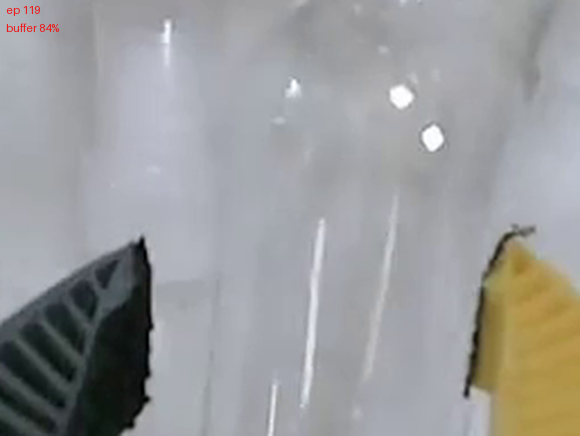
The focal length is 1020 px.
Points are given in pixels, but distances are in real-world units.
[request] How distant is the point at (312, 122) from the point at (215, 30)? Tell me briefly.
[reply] Roughly 0.023 m in a straight line.
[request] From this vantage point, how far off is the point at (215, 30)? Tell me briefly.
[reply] Roughly 0.170 m from the viewpoint.
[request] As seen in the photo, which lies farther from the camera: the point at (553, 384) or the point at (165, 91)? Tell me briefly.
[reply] The point at (165, 91), I'd say.
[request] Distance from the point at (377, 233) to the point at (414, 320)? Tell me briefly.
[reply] It comes to 0.018 m.
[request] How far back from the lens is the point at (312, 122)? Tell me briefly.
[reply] I'd say 0.175 m.
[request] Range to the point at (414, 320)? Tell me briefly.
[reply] I'd estimate 0.190 m.
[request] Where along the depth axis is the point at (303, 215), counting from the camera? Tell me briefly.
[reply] The camera is 0.182 m from the point at (303, 215).
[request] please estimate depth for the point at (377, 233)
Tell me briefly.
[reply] Roughly 0.183 m from the viewpoint.
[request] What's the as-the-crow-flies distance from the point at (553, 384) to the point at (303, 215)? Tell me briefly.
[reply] Straight line: 0.081 m.
